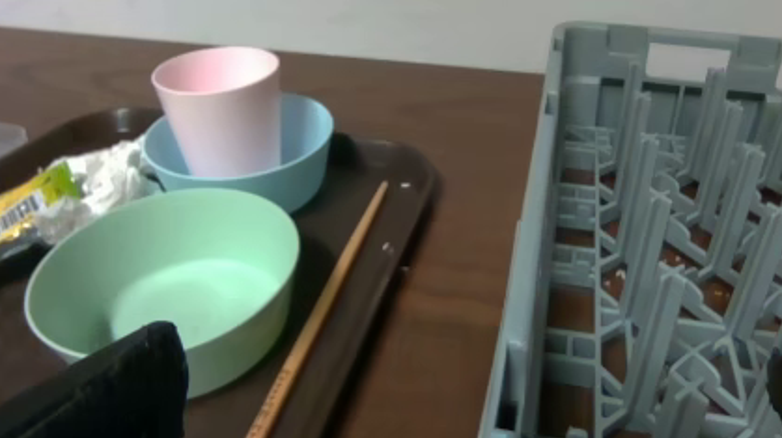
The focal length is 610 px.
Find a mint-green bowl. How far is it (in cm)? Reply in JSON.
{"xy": [183, 260], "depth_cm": 33.7}
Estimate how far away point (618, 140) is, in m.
0.46
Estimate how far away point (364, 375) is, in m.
0.29
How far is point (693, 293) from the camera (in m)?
0.32
